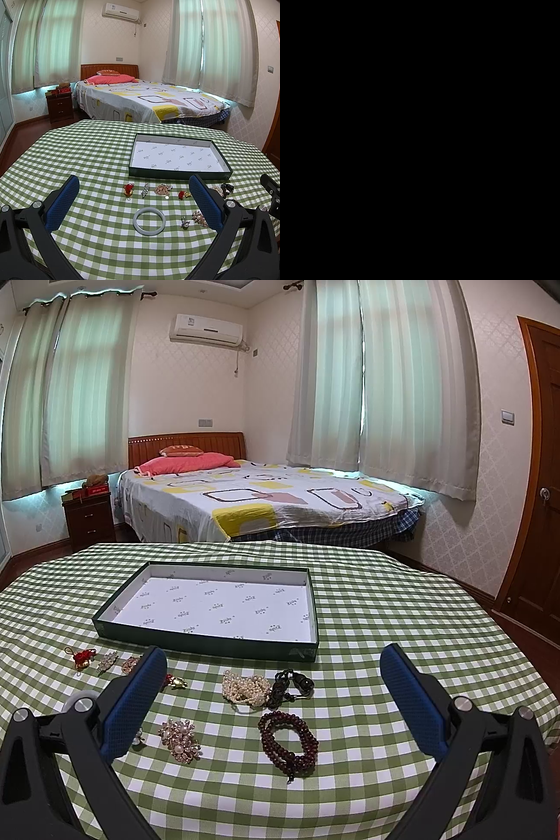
Operator: Let me know the depth of the silver rhinestone clip at (145, 190).
(A) 161.8 cm
(B) 94.1 cm
(C) 31.8 cm
(D) 54.7 cm
Robot: C
Operator: Roughly how far is pixel (212, 160) from the gold bell at (128, 190) in the actual scene?
(A) 18.1 cm
(B) 9.6 cm
(C) 5.1 cm
(D) 34.2 cm
Robot: D
Operator: Please tell me the depth of the green-and-white checked tablecloth at (91, 155) as seen from the camera.
(A) 44.3 cm
(B) 96.5 cm
Robot: A
Operator: How much more remote from the camera is pixel (174, 50) than the small pearl pin at (184, 222)?
(A) 84.8 cm
(B) 162.7 cm
Robot: B
Operator: Depth-wise, which is further back, pixel (202, 68) or the red-and-gold charm at (183, 194)?
(A) the red-and-gold charm at (183, 194)
(B) pixel (202, 68)
Robot: B
Operator: From where this photo was taken, how far away is pixel (111, 112)?
(A) 71.3 cm
(B) 114.8 cm
(C) 44.3 cm
Robot: B
Operator: how far is it the green-and-white checked tablecloth at (91, 155) to the small pearl pin at (184, 222)
(A) 35.9 cm
(B) 77.1 cm
Robot: A
